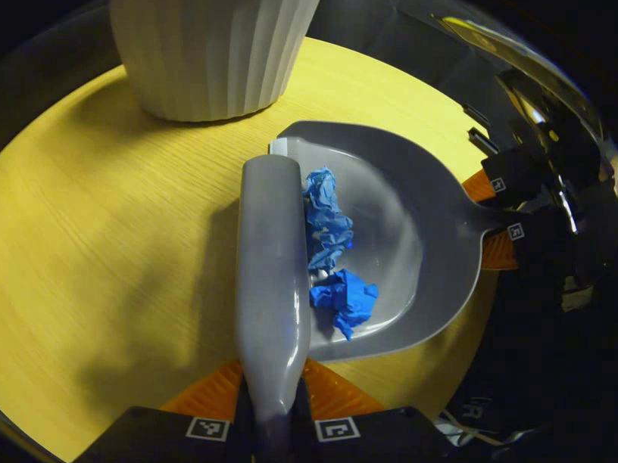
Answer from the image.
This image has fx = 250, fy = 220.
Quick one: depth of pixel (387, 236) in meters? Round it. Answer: From the viewpoint of this photo, pixel (387, 236) is 0.21 metres away.
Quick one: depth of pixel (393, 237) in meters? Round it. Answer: From the viewpoint of this photo, pixel (393, 237) is 0.22 metres away.
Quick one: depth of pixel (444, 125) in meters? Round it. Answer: From the viewpoint of this photo, pixel (444, 125) is 0.31 metres away.
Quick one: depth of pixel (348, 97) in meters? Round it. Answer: From the viewpoint of this photo, pixel (348, 97) is 0.29 metres away.
